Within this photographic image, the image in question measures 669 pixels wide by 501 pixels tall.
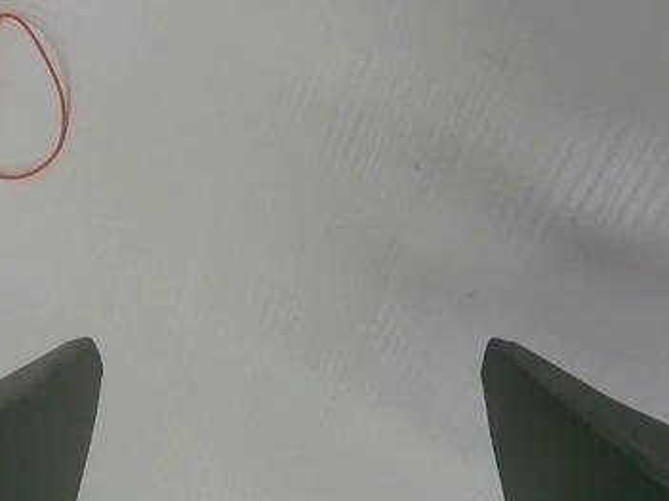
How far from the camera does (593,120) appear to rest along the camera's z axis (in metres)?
0.238

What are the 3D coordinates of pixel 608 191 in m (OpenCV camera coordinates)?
(0.085, -0.018, 0.237)

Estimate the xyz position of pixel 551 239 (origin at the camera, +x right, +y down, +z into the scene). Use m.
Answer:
(0.070, -0.004, 0.245)

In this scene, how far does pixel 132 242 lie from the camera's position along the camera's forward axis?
32.4 centimetres

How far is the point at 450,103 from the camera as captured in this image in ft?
0.847

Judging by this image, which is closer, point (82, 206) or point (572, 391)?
point (572, 391)

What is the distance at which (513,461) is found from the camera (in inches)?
5.30

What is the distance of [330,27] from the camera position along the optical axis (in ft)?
0.909

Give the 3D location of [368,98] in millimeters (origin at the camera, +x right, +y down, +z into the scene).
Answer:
(12, -55, 272)

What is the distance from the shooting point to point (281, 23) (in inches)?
11.25

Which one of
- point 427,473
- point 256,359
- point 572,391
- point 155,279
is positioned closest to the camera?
point 572,391

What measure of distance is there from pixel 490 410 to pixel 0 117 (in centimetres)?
30.0

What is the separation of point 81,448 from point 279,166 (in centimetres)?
17.0

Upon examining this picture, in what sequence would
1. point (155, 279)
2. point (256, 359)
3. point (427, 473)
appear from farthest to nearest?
1. point (155, 279)
2. point (256, 359)
3. point (427, 473)

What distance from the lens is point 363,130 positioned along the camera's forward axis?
0.273m

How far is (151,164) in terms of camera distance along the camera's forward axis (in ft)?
1.040

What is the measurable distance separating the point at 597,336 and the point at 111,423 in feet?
0.709

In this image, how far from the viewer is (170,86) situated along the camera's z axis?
1.020 ft

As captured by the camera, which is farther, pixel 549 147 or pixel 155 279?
pixel 155 279

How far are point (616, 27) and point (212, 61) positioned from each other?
15.1 centimetres

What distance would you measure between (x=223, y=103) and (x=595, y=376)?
0.564 ft

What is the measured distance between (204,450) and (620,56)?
0.714 ft

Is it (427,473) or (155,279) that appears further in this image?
(155,279)
